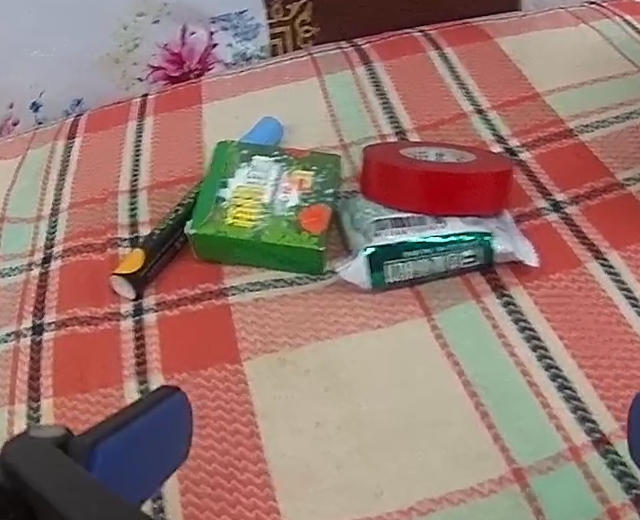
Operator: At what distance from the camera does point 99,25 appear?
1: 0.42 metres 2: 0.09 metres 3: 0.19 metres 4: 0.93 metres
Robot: 1
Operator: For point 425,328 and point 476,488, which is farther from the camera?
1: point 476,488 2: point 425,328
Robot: 2
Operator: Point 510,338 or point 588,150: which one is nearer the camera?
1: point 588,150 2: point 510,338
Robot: 2
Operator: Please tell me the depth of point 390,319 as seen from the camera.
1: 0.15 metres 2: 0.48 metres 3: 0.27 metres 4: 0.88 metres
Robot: 3
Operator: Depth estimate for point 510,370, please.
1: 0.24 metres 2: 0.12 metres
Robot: 1
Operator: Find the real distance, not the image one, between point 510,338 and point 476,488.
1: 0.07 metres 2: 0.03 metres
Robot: 1
